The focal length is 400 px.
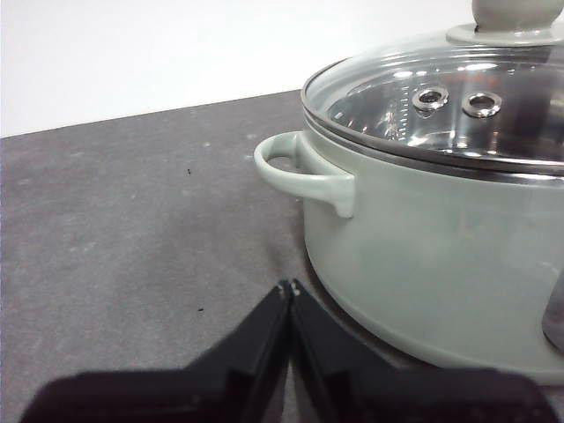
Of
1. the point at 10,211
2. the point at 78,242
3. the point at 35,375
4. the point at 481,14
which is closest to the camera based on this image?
the point at 481,14

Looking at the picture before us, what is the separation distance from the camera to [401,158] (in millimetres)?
175

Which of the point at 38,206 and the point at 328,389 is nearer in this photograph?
the point at 328,389

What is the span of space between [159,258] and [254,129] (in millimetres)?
307

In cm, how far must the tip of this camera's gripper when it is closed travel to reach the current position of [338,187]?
8.1

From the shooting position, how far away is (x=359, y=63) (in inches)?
12.59

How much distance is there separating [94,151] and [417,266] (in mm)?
544

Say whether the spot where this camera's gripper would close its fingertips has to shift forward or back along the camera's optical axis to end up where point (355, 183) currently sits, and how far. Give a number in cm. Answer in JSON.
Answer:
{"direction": "forward", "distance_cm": 6.5}

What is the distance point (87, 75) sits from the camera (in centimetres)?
67.8

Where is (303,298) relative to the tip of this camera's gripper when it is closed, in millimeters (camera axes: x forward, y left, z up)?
(-17, -4, 2)

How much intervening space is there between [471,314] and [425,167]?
0.262ft

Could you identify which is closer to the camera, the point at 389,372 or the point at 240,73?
the point at 389,372

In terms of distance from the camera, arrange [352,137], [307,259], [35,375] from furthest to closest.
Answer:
[307,259] → [35,375] → [352,137]

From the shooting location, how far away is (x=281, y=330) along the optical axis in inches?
4.23

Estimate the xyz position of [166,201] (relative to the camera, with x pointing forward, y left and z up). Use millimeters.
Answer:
(447, 137, 12)

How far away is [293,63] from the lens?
0.758 metres

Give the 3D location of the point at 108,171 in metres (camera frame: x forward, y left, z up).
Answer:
(0.529, 0.237, 0.054)

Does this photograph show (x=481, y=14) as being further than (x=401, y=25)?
No

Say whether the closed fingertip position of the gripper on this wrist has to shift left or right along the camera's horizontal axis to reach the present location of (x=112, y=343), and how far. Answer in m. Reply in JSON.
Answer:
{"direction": "left", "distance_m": 0.124}

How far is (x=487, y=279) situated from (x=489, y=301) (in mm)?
13

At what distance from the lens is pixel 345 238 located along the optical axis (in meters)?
0.229

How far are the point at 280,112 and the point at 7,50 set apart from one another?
1.446 ft

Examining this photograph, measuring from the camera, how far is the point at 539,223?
0.526 ft

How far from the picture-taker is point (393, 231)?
0.647 ft

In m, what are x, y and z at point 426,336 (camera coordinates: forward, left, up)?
(0.219, -0.075, -0.068)

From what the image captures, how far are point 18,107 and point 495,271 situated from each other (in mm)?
766

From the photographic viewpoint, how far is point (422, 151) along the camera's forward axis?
16.8 cm
